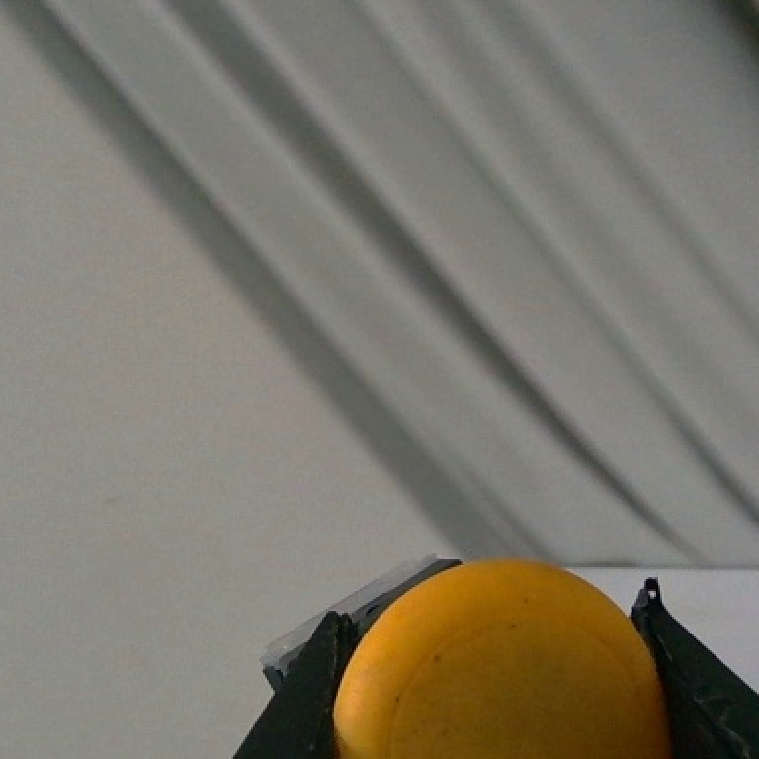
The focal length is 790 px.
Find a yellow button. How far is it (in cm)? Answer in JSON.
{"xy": [503, 752], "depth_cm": 7.8}
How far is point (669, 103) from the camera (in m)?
0.41
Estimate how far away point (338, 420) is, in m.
0.93
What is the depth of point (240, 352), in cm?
89.4
